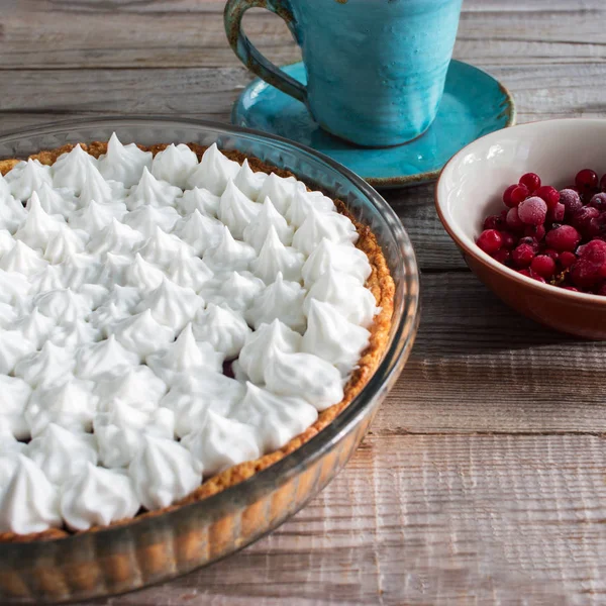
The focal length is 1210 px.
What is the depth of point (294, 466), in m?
0.413
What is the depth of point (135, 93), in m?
0.705
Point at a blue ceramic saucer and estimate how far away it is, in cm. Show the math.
Pixel: (389, 164)
Endpoints: (235, 123), (514, 121)
Span in pixels = sqrt((514 - 235)^2 + (123 - 121)^2) = 279 px
Physical span ≈ 14.8 cm
Depth = focal length * physical span / span in pixels = 1210 * 14.8 / 279 = 64.2 cm
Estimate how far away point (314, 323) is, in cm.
46.8
